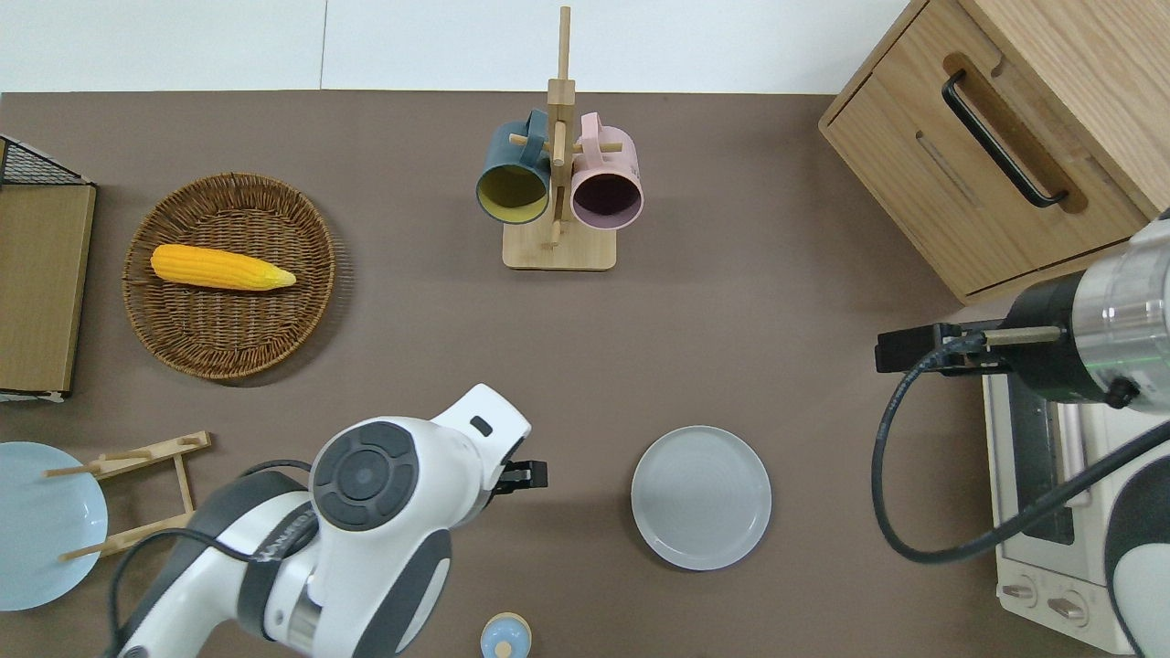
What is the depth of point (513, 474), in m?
0.64
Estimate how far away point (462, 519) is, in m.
0.51
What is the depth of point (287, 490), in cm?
46.8
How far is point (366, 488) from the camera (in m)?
0.40
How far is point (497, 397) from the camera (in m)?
0.57
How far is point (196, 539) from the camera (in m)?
0.43
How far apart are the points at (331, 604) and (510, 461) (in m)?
0.28
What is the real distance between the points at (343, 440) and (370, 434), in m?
0.02
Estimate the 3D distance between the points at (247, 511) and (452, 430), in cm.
15.7
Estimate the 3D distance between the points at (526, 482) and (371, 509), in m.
0.25
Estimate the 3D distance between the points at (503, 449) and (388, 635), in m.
0.17
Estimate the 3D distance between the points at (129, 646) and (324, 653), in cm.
11.4
